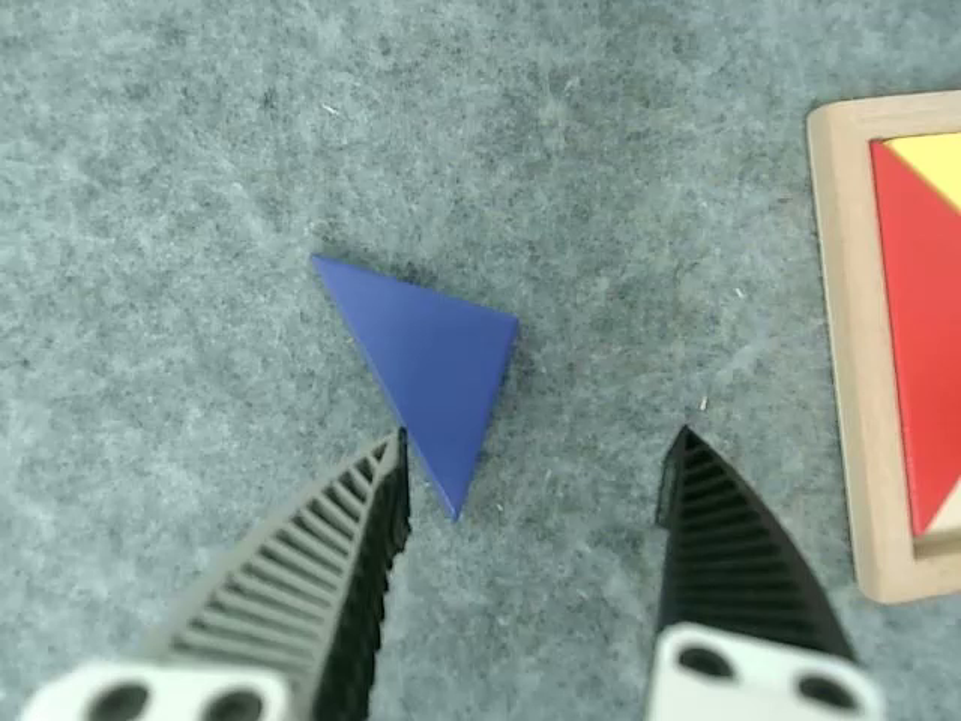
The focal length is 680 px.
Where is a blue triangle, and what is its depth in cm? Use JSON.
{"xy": [428, 362], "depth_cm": 14.9}
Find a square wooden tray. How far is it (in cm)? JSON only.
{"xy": [841, 301], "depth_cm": 16.6}
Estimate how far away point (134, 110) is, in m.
0.152
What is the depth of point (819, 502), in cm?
17.2
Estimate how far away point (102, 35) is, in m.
0.151
